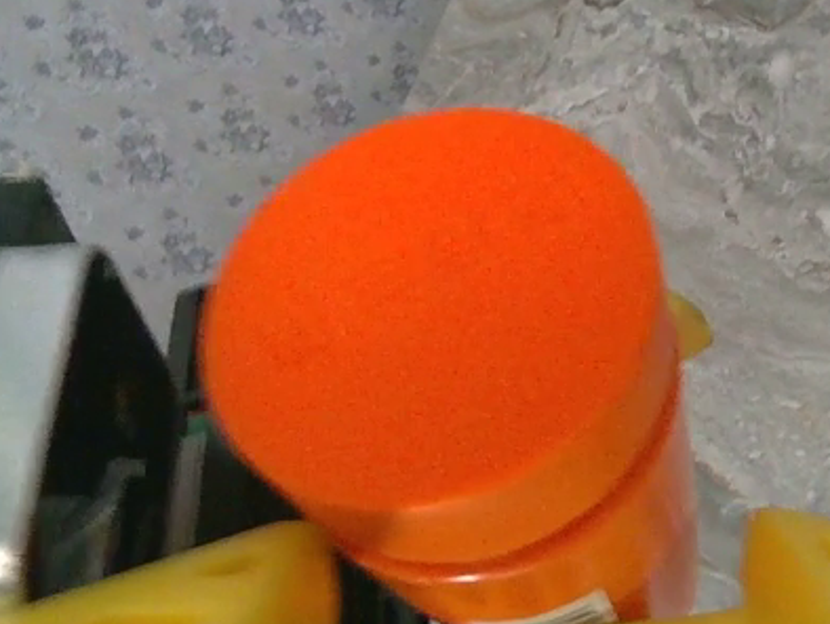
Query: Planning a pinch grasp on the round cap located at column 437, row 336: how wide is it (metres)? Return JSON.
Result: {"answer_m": 0.049}
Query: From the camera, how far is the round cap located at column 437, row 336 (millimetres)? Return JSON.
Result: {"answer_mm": 80}
